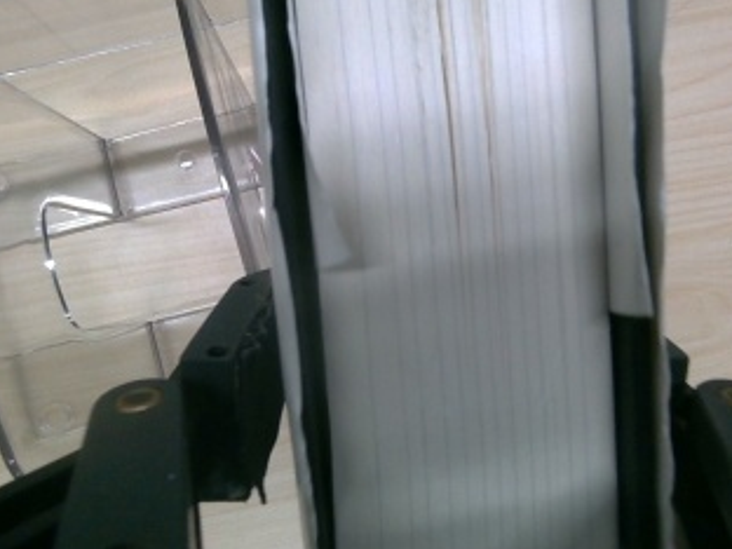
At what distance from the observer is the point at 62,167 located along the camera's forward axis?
0.255 metres

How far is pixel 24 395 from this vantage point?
0.256m

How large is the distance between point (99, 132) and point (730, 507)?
0.284 meters

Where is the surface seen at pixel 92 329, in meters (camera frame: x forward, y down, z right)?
(0.258, 0.028, -0.140)

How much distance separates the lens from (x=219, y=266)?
0.262m

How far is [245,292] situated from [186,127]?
0.194 meters

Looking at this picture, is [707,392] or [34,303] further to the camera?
[34,303]

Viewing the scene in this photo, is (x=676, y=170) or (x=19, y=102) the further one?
(x=676, y=170)

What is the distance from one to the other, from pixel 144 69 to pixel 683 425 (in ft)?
0.904

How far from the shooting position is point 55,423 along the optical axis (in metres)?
0.257

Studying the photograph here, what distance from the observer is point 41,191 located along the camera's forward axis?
0.255 meters

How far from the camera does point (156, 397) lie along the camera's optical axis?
0.069 metres

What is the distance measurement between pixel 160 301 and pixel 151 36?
0.445ft

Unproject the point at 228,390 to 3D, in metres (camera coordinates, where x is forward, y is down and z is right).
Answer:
(0.074, 0.017, -0.020)

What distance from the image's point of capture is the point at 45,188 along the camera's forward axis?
10.04 inches

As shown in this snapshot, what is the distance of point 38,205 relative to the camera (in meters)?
0.255

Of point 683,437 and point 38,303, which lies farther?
point 38,303

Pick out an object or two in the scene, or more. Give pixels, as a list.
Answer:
- clear holder [41, 228]
